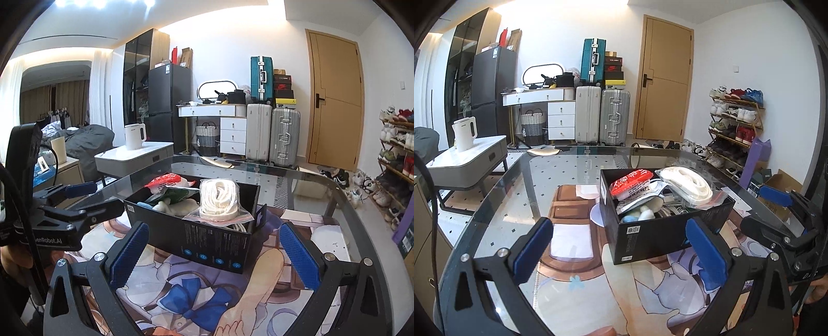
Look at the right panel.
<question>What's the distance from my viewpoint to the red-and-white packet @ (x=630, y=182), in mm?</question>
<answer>192 mm.</answer>
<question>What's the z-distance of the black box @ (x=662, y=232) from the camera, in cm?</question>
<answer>15.9 cm.</answer>
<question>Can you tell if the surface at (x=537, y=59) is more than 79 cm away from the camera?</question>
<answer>Yep.</answer>
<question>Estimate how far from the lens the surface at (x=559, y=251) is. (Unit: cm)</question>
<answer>17.6 cm.</answer>
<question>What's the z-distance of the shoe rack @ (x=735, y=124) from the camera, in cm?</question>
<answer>134.4 cm.</answer>
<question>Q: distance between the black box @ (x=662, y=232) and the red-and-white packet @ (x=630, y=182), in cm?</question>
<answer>7.1 cm.</answer>
